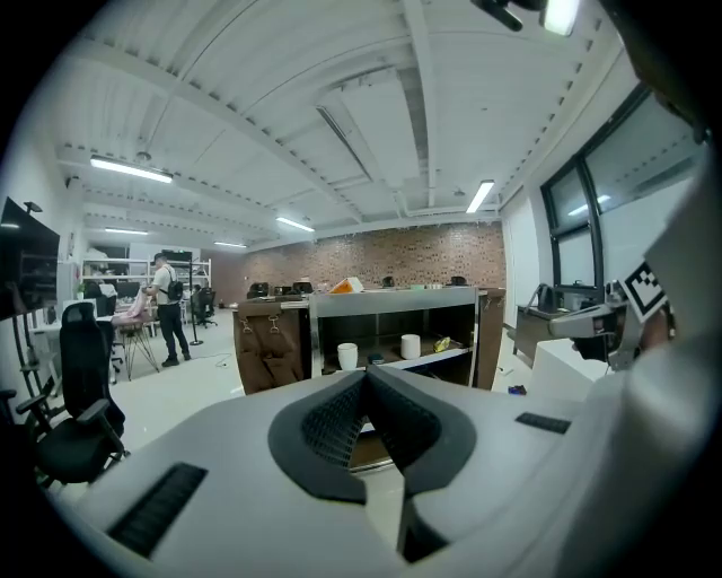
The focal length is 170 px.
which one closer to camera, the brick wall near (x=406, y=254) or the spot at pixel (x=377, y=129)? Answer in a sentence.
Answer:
Between the brick wall near (x=406, y=254) and the spot at pixel (x=377, y=129), the one closer to the camera is the spot at pixel (x=377, y=129).
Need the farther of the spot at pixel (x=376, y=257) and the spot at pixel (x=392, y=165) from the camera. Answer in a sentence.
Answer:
Given the spot at pixel (x=376, y=257) and the spot at pixel (x=392, y=165), the farther one from the lens is the spot at pixel (x=376, y=257).
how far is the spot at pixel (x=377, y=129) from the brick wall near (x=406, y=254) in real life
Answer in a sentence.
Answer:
Between the brick wall near (x=406, y=254) and the spot at pixel (x=377, y=129), the distance is 3.01 m.
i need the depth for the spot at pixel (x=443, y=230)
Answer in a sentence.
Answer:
The range from the camera to the spot at pixel (x=443, y=230) is 3.78 m.
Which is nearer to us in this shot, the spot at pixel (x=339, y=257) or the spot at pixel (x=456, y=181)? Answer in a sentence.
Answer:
Depth-wise, of the spot at pixel (x=339, y=257) and the spot at pixel (x=456, y=181), the nearer is the spot at pixel (x=456, y=181).
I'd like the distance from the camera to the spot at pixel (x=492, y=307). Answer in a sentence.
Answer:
The range from the camera to the spot at pixel (x=492, y=307) is 0.79 m.
